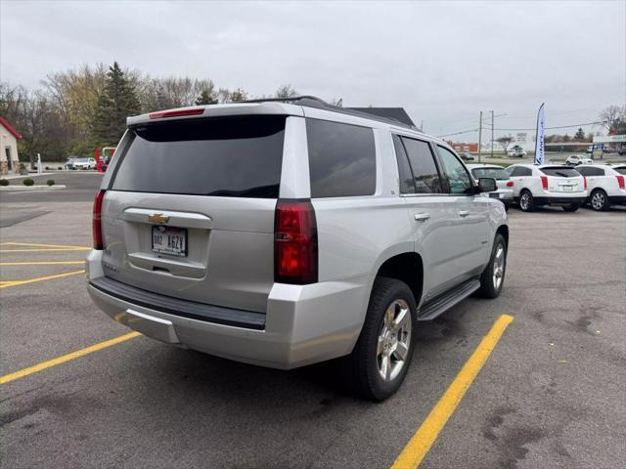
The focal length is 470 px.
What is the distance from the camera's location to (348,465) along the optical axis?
253 cm

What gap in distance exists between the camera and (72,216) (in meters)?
14.5

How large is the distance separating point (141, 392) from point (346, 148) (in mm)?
2226

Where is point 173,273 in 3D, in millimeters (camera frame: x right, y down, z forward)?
(-843, 234, 2822)

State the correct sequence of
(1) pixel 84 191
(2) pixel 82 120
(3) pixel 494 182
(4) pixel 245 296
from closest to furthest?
1. (4) pixel 245 296
2. (3) pixel 494 182
3. (1) pixel 84 191
4. (2) pixel 82 120

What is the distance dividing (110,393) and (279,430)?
1300 millimetres

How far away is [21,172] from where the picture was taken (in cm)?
4744

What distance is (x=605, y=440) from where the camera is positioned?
277 cm

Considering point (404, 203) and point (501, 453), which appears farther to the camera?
point (404, 203)

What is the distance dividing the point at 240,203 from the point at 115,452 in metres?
1.56

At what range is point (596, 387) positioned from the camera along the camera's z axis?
3441 millimetres

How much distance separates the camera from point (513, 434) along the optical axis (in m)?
2.83

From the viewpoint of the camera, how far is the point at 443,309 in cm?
395

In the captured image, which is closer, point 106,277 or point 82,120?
point 106,277

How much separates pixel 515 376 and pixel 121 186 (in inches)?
129

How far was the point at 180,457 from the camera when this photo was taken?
256 cm

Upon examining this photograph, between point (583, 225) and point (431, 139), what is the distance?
10879mm

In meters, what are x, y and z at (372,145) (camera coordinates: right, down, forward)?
(0.41, -0.62, 3.24)

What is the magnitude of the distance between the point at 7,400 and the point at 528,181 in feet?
53.3

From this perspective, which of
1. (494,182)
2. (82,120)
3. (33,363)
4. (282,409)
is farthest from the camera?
(82,120)

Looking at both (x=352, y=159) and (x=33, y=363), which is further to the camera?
(x=33, y=363)

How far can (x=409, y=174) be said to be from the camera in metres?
3.60

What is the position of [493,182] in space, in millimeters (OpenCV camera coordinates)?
(2009, -582, 5191)
